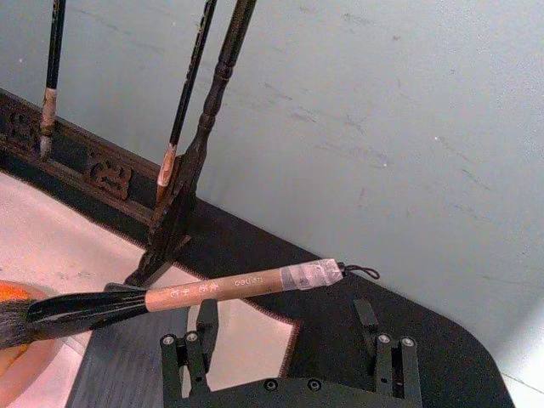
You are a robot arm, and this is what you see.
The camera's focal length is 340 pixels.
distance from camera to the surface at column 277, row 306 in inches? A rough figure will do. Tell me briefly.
14 inches.
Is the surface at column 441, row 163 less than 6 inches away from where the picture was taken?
No.
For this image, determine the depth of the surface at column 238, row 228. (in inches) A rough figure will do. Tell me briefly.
About 18 inches.
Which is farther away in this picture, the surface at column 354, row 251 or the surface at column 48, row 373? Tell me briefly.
The surface at column 354, row 251.
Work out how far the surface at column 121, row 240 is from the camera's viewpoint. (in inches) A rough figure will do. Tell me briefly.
About 14 inches.
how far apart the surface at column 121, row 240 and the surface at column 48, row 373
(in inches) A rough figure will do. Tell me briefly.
Approximately 6 inches.
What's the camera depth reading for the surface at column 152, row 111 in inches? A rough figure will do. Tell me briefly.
Looks like 18 inches.
